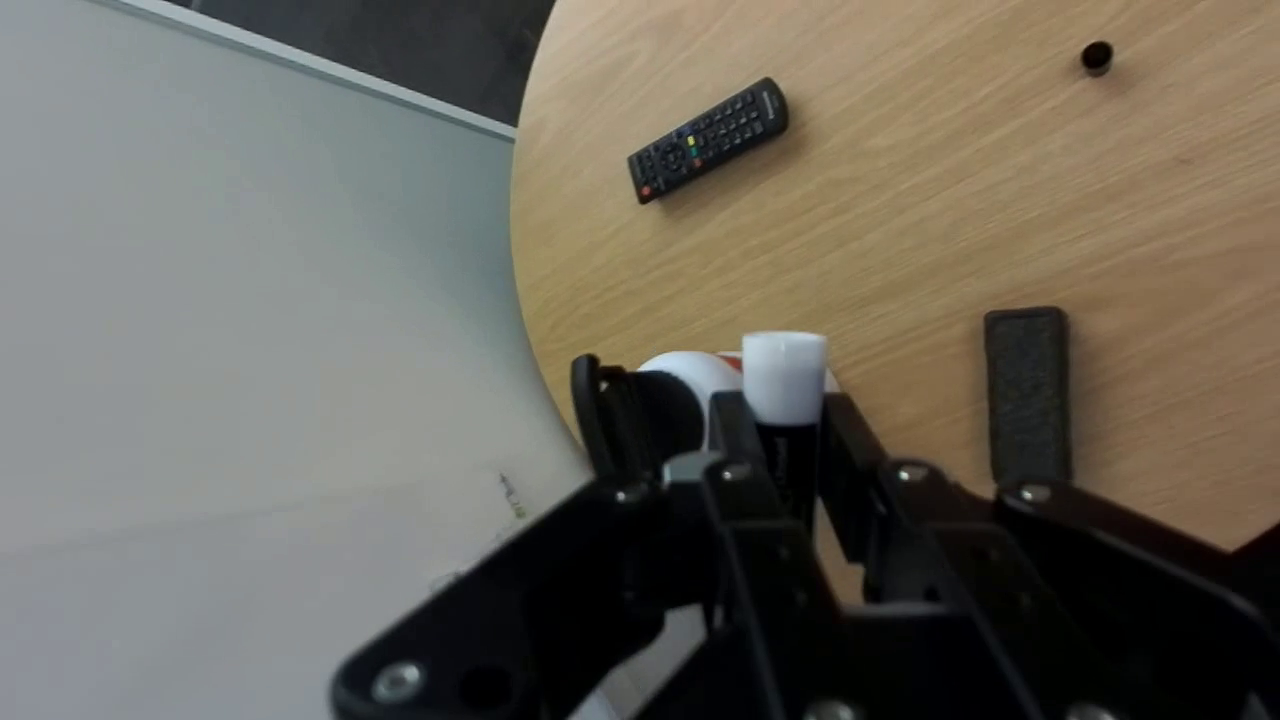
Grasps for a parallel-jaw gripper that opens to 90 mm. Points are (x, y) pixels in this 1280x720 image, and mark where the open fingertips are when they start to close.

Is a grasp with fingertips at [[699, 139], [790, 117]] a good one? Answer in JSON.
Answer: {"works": false, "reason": "finger_hits_object"}

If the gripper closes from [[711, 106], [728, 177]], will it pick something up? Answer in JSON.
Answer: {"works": true}

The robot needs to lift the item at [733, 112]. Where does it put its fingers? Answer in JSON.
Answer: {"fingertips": [[712, 99], [743, 176]]}

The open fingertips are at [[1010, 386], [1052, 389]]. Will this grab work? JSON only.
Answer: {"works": false, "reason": "too_narrow"}

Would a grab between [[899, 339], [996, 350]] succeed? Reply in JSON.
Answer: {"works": false, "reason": "finger_hits_object"}

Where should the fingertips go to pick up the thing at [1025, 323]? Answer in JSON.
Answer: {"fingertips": [[978, 388], [1087, 386]]}

